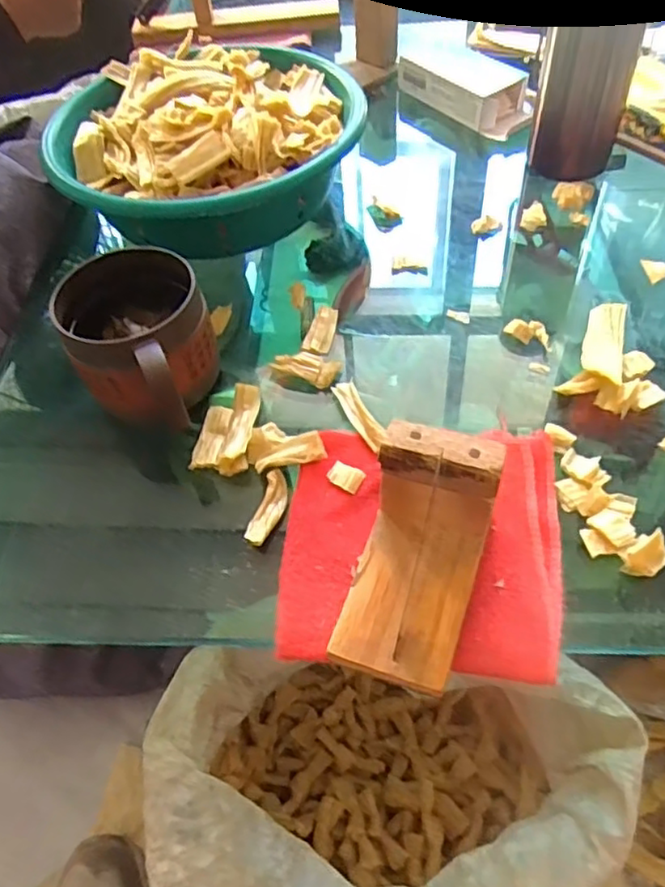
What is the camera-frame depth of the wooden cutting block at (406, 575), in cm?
32.3
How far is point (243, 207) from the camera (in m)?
0.514
